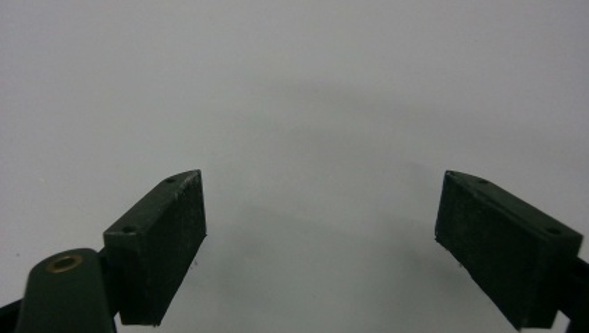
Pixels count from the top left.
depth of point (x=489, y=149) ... 0.129 meters
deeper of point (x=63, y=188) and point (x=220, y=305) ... point (x=63, y=188)
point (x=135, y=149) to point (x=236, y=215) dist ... 0.055 meters
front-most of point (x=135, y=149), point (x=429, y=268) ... point (x=429, y=268)
